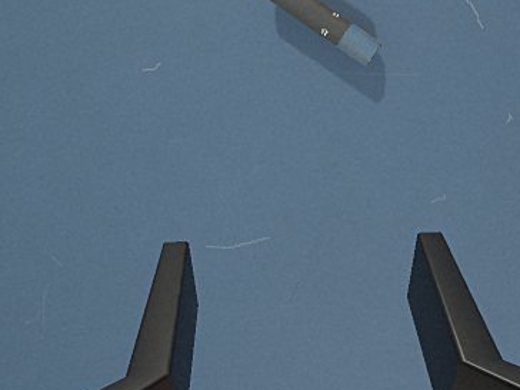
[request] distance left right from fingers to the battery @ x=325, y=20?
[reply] right: 16 millimetres
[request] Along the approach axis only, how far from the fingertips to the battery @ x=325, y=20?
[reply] approximately 119 millimetres
